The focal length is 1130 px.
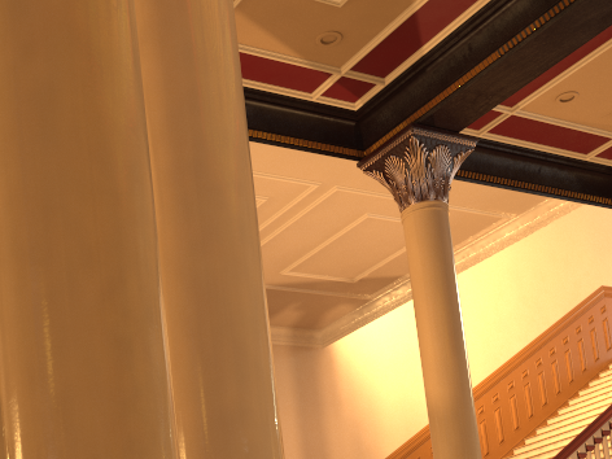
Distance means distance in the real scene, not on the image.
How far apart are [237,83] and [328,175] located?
6604mm

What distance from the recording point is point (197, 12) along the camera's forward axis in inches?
149

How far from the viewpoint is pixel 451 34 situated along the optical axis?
329 inches

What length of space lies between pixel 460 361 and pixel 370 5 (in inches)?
98.5

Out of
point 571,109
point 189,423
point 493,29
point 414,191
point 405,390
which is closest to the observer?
point 189,423

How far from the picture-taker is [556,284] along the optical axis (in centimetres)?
1745

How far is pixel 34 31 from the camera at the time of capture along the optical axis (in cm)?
241

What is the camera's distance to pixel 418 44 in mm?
8436

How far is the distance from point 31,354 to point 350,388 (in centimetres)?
1246

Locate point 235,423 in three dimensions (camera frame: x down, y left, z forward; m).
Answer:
(0.55, 0.20, 3.28)

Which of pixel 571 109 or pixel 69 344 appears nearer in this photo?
pixel 69 344

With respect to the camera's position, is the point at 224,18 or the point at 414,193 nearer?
the point at 224,18

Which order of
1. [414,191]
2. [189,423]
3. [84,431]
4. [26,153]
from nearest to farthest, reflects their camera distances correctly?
[84,431]
[26,153]
[189,423]
[414,191]

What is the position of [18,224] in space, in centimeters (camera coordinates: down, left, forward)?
(-1, 57, 228)

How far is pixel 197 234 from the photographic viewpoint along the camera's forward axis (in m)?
3.50

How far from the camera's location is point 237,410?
3.29m

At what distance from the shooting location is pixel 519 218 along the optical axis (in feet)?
39.0

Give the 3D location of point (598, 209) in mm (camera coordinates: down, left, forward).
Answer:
(-258, -4576, 18648)

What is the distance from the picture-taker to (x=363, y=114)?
359 inches

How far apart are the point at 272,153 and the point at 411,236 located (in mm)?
1650

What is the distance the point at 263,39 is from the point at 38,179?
233 inches

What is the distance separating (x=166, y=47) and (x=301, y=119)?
17.2 feet

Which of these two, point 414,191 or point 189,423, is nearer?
point 189,423
